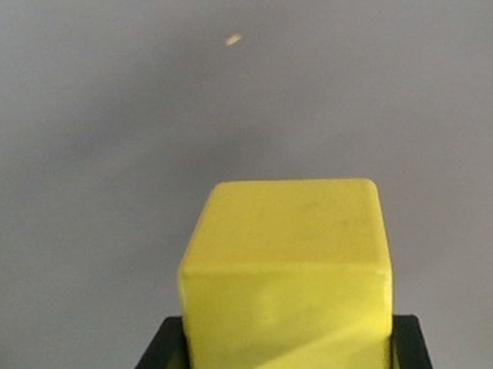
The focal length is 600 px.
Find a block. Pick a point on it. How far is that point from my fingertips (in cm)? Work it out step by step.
Where the fingertips would meet: pixel (290, 344), depth ≈ 16.4 cm
Block: pixel (285, 304), depth ≈ 13.6 cm
Ahead = object depth - fingertip depth = 13.6 - 16.4 = -2.8 cm
Right of the fingertips ≈ 0.1 cm
Down from the fingertips ≈ -1.9 cm
Straight-line distance = √(ahead² + right² + down²) = √((-2.8)² + 0.1² + (-1.9)²) = 3.4 cm
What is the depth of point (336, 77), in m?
0.35
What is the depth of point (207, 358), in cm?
14.2
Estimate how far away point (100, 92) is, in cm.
33.9
